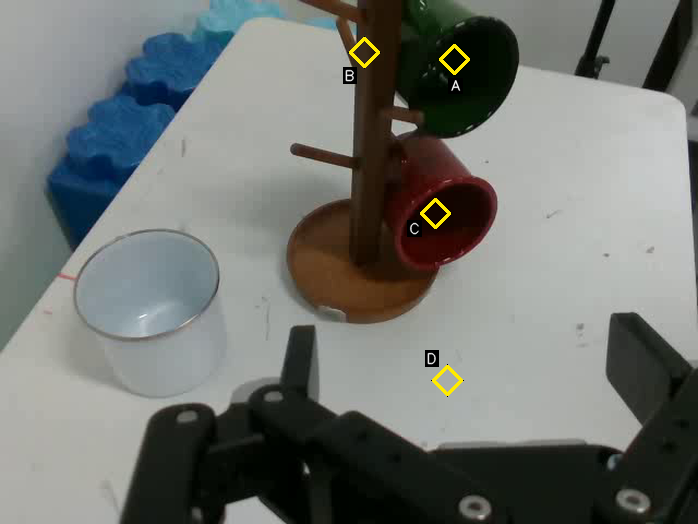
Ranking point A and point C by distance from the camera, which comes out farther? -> point C
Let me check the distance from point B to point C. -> around 21.5 cm
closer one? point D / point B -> point B
